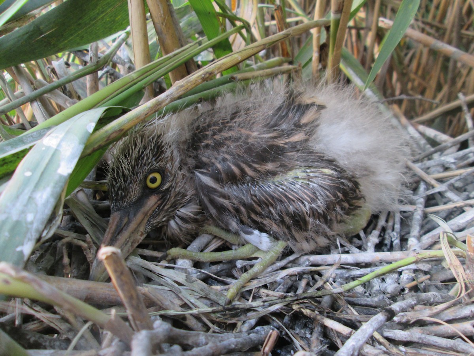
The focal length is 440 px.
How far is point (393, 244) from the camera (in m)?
0.31
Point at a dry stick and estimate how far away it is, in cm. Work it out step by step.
Location: (357, 258)
Edge pixels: (294, 261), (429, 251)
Size in pixels = sqrt((429 - 294)^2 + (261 - 251)^2) = 135 px
Actual size: about 8.7 cm
Depth = focal length * actual size / size in pixels = 440 * 8.7 / 135 = 28.4 cm
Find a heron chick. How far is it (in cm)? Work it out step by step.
Location: (257, 168)
Edge pixels: (110, 192), (404, 147)
Size in pixels = sqrt((404 - 110)^2 + (192 - 147)^2) = 297 px
Actual size: about 20.7 cm
Depth = focal length * actual size / size in pixels = 440 * 20.7 / 297 = 30.7 cm
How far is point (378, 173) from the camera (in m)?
0.33
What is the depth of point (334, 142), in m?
0.31
